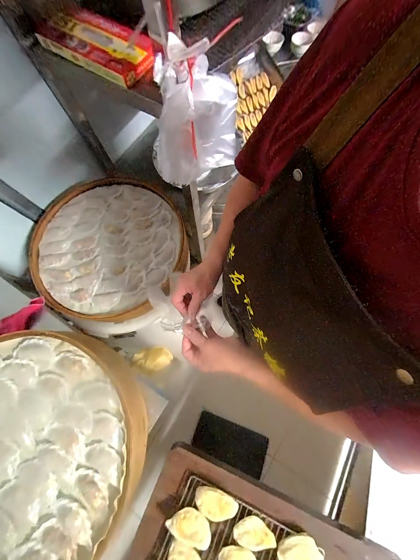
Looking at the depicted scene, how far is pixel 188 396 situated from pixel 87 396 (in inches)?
34.27

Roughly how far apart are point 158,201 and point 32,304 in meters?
0.509

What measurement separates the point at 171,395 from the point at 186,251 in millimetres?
904

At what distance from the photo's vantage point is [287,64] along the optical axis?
1129 millimetres

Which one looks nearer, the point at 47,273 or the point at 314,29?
the point at 47,273

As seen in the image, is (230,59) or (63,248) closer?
(230,59)

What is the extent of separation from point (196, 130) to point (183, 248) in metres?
0.339

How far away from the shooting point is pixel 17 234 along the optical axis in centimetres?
74.1

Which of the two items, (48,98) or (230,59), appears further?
(48,98)

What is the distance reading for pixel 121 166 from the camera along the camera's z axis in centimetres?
106.0

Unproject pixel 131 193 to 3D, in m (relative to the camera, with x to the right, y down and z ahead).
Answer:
(-0.285, -0.316, 0.745)

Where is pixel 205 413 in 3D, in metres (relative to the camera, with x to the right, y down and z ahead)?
(-0.027, 0.775, 1.190)

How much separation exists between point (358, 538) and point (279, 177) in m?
0.802

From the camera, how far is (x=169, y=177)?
0.513 m

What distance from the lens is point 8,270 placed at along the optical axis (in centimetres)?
75.2

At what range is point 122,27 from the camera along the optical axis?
1.459 ft

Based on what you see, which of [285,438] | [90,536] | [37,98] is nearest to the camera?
[90,536]

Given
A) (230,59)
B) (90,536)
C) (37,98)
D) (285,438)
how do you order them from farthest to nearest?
(285,438) → (37,98) → (230,59) → (90,536)

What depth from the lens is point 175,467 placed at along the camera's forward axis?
0.507m

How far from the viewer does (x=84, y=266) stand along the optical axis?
0.682 metres

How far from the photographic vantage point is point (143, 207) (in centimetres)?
74.6

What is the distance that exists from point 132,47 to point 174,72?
16.8 cm

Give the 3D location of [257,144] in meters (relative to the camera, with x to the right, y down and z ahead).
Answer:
(0.071, -0.204, 0.308)
